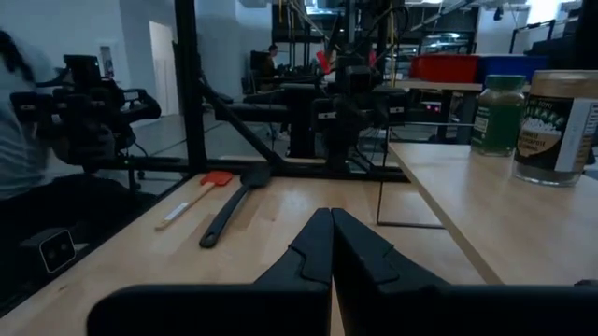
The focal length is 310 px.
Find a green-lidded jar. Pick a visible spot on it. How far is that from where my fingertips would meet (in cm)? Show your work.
Where the fingertips would meet: at (331, 221), depth: about 10.9 cm
Green-lidded jar: at (501, 102), depth: about 39.2 cm
Forward = object depth - fingertip depth = 39.2 - 10.9 = 28.3 cm
Right of the fingertips: about 24.8 cm
Down from the fingertips: about -10.6 cm
Distance = sqrt(forward^2 + right^2 + down^2) = sqrt(28.3^2 + 24.8^2 + (-10.6)^2) = 39.1 cm
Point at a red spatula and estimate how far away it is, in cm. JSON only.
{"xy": [219, 177], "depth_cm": 74.6}
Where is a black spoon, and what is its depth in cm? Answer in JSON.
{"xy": [256, 176], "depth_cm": 70.9}
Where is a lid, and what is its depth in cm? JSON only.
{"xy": [499, 82], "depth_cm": 38.9}
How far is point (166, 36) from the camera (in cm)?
501.0
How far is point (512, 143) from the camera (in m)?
0.409
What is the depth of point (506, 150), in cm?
41.3
